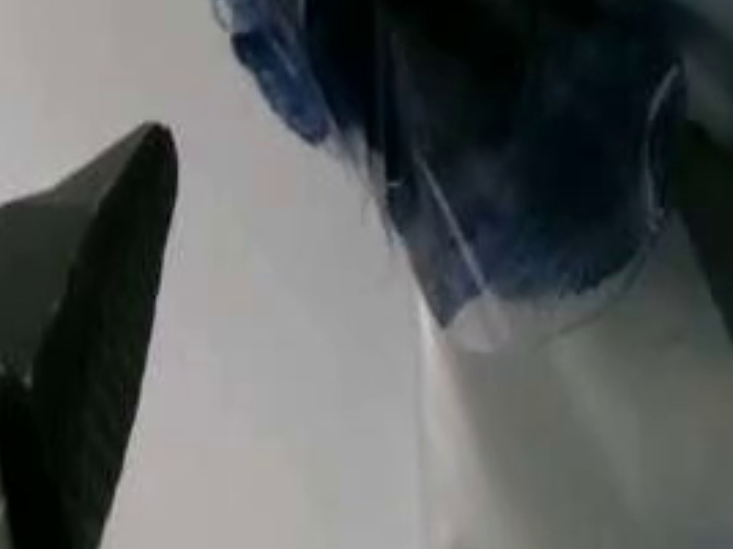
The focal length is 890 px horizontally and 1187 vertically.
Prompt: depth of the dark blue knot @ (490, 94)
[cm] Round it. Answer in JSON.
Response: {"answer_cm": 14}

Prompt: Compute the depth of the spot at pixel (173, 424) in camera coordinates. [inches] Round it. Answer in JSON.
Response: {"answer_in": 10}

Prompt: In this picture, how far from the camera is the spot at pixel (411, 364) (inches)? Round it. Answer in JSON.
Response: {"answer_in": 8}

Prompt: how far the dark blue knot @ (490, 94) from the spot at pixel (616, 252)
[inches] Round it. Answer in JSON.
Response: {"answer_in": 1}

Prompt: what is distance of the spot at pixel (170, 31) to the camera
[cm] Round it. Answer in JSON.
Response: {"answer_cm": 21}

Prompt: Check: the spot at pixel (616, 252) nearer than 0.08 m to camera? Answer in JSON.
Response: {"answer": false}

